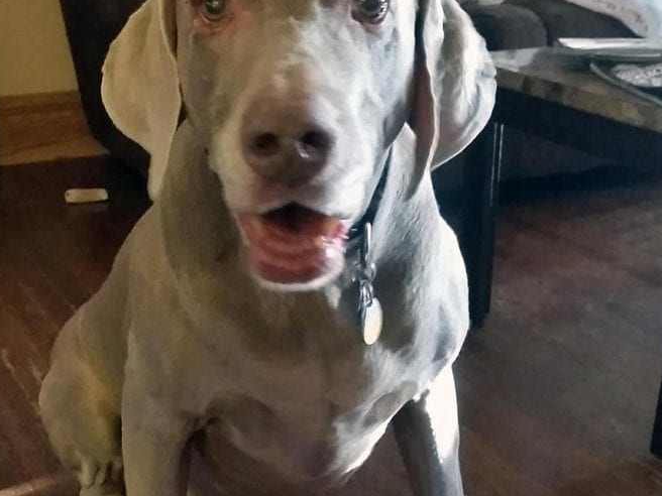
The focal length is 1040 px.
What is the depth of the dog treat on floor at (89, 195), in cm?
285.2
